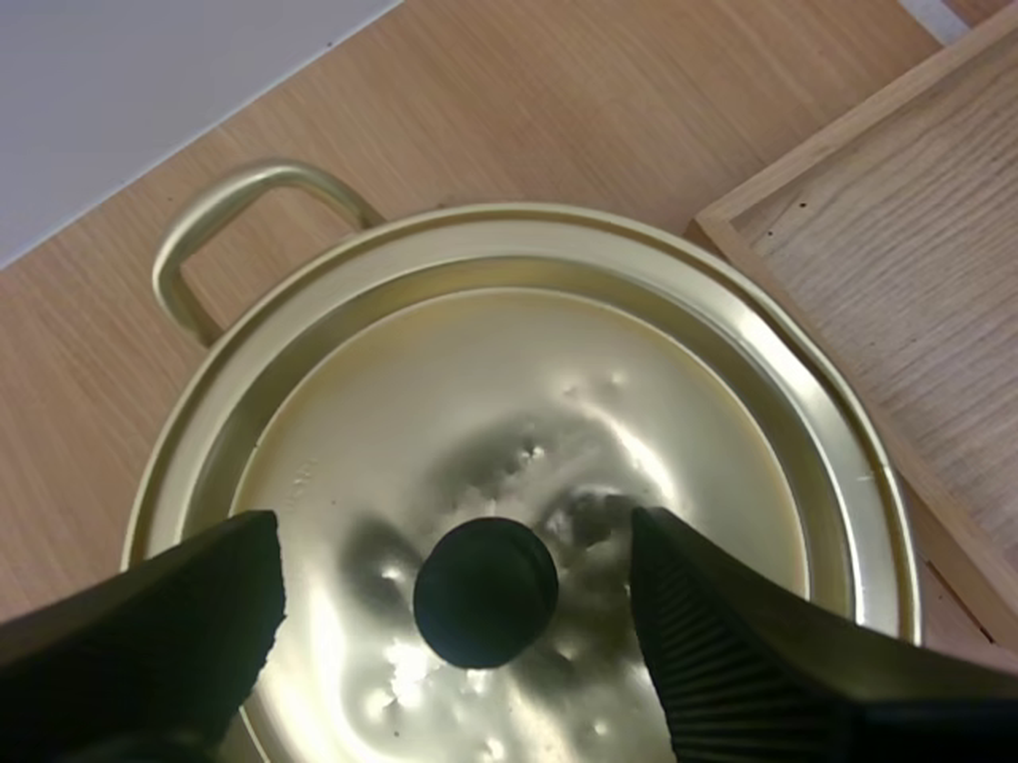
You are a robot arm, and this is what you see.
### Looking at the lid knob, how wide is it? Measure in mm. Roughly is fine. Reply in plain English.
The physical width of the lid knob comes out to 30 mm.

### How far into the scene is the lid knob, counting from the camera? Measure in mm. Roughly is fine. Reply in plain English.
The photo places the lid knob at a depth of 109 mm.

